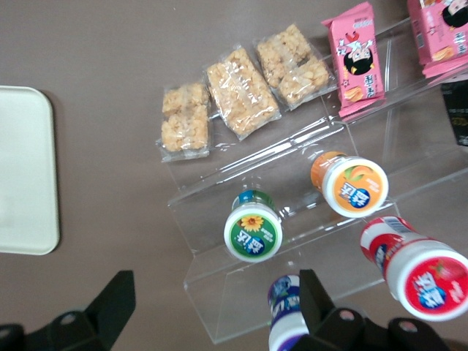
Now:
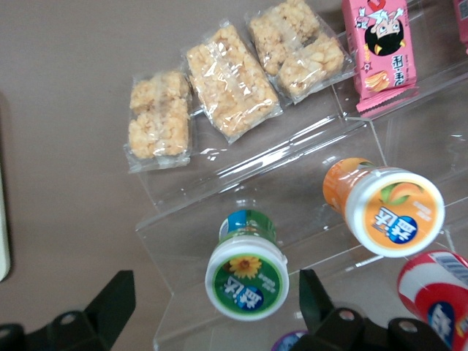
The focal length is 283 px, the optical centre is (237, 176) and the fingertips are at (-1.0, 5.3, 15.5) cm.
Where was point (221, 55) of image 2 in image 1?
[234, 71]
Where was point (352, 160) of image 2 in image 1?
[332, 153]
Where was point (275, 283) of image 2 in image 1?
[272, 235]
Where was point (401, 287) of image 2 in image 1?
[361, 241]
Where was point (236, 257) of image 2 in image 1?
[245, 216]
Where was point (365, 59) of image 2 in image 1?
[344, 77]
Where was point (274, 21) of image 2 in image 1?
[276, 46]
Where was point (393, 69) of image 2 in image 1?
[365, 85]
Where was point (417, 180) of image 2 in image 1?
[369, 164]
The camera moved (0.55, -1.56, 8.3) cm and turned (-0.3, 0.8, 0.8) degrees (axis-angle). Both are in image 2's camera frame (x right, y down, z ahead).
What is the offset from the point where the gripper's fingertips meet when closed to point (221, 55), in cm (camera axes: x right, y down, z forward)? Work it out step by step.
In image 1: (234, 71)
Lens distortion: small, but there's too little parallax to triangulate reliably
Estimated depth ≈ 28.9 cm
Right of the camera = (x - centre x) * depth / focal length = (221 - 237) * 28.9 / 283 = -1.6 cm
Down from the camera = (y - centre y) * depth / focal length = (55 - 176) * 28.9 / 283 = -12.4 cm
Offset = (right, down, depth) - fingertips = (-1.6, -12.4, 28.9) - (-1.0, 5.3, 15.5) = (-0.6, -17.7, 13.4) cm
Between the fingers? no
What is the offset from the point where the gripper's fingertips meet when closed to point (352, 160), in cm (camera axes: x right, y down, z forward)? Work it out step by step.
In image 1: (332, 153)
Lens distortion: small
Corrected for the turn = (332, 153) rotated by (0.3, -0.8, -0.8) degrees = (327, 150)
Shift in x = 327 - 352 = -25 px
Pixels from centre = 327 - 237 = 90 px
Depth = (focal length * move right - pixels from centre * move ahead) / shift = (283 * 0.55 - 90 * 8.3) / (-25) = (155.65 - 747) / (-25) = -591.35 / (-25) = 23.7 cm
Right of the camera = (x - centre x) * depth / focal length = (352 - 237) * 23.7 / 283 = 9.6 cm
Down from the camera = (y - centre y) * depth / focal length = (160 - 176) * 23.7 / 283 = -1.3 cm
Offset = (right, down, depth) - fingertips = (9.6, -1.3, 23.7) - (-1.0, 5.3, 15.5) = (10.6, -6.6, 8.2) cm
Between the fingers? no
